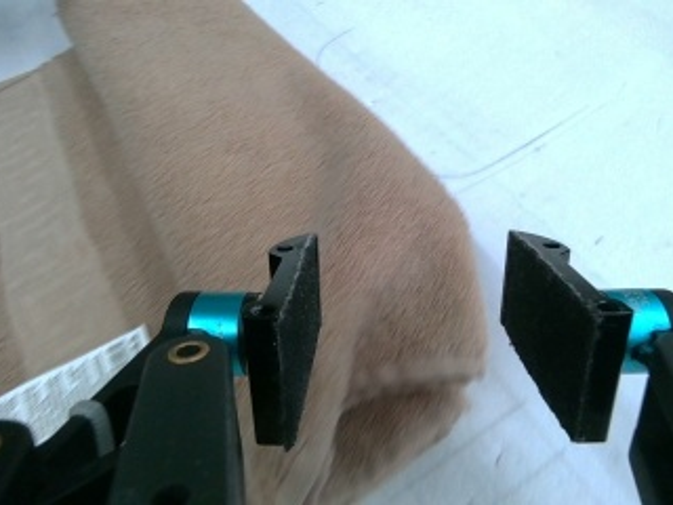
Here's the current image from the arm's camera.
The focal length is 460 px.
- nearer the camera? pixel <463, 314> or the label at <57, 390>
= pixel <463, 314>
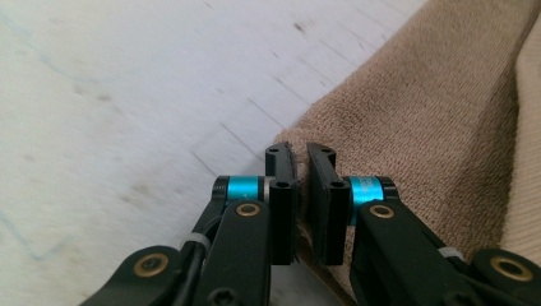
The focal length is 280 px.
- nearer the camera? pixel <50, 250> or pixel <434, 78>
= pixel <50, 250>
